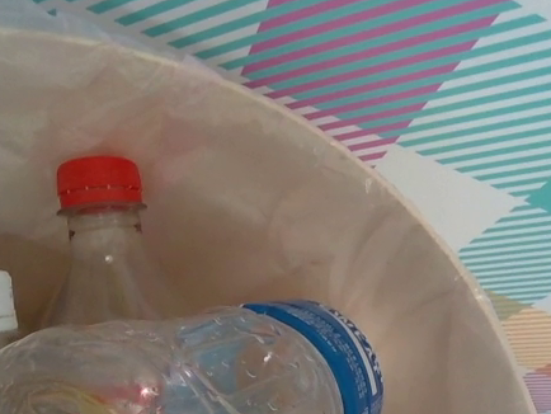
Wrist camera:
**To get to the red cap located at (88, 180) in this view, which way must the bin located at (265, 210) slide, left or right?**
left

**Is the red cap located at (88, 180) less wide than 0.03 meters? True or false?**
true

